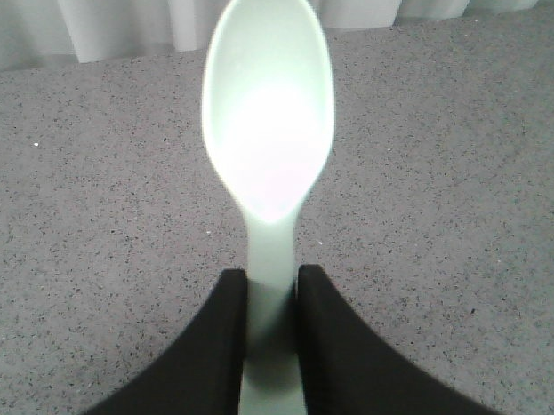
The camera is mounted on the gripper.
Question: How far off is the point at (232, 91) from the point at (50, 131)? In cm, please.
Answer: Around 41.7 cm, point to point.

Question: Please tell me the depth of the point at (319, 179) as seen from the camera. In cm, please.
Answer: The depth is 48.3 cm.

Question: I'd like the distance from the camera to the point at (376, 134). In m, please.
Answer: 0.522 m from the camera.

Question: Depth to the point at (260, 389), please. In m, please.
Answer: Estimated at 0.114 m.

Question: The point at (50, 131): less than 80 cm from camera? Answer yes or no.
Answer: yes

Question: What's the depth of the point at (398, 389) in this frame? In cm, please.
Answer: 6.7 cm, roughly.

